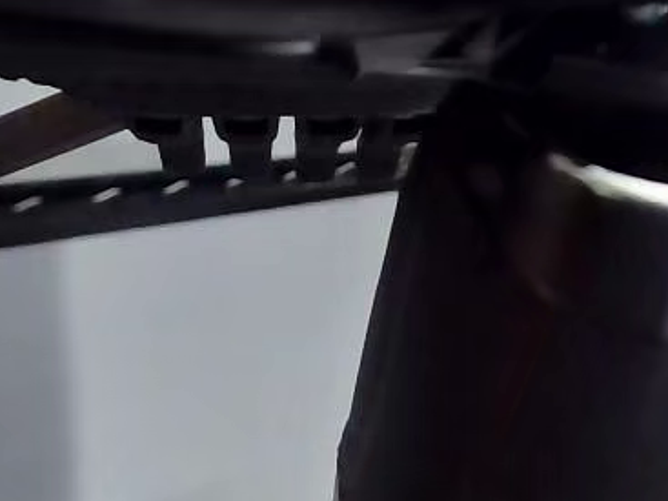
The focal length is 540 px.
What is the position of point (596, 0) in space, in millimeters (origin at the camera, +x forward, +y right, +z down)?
(50, 23, -22)

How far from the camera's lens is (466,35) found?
0.053 meters

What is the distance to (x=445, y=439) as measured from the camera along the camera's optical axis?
0.065 m

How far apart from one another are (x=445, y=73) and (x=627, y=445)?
0.042 metres

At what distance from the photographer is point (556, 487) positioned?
0.201 ft

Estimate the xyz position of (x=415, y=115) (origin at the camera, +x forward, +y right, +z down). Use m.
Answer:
(0.074, 0.011, -0.018)

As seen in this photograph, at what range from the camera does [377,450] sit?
7.3cm

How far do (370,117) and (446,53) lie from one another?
0.023m

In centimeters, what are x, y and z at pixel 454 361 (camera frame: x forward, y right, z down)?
(6.2, 1.3, 1.2)

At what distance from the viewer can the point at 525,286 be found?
0.056 m

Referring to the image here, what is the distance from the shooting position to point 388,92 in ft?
0.212

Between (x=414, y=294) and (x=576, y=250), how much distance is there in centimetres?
1.9

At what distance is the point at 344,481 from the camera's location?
3.19 inches

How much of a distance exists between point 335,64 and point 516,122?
0.019m

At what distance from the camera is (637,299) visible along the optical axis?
53mm

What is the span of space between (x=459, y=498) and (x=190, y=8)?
60 mm

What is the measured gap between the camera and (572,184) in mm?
51

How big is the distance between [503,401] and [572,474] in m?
0.010
